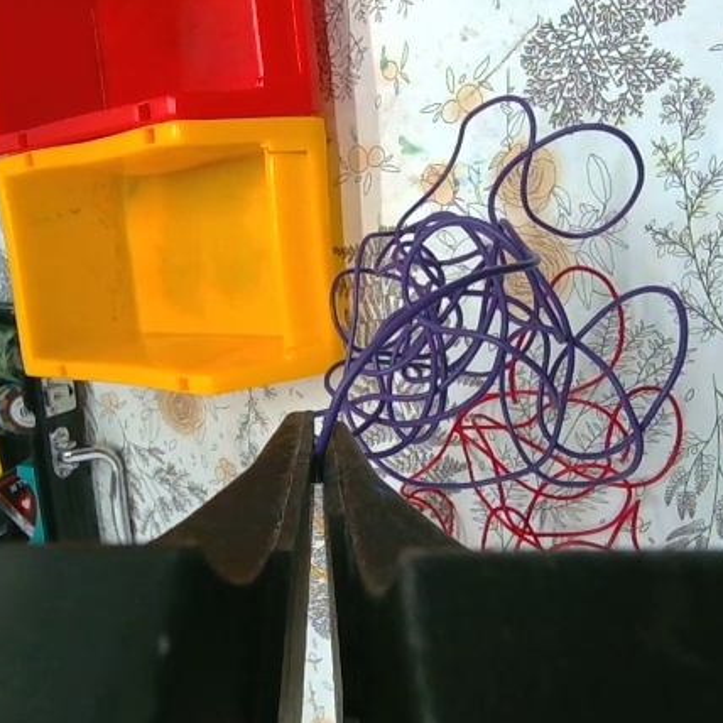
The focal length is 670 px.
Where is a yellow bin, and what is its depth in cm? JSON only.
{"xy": [171, 245], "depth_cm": 39.8}
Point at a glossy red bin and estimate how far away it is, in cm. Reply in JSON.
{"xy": [103, 38], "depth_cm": 39.1}
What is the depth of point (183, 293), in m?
0.401
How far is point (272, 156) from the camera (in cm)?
29.5
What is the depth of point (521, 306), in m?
0.278
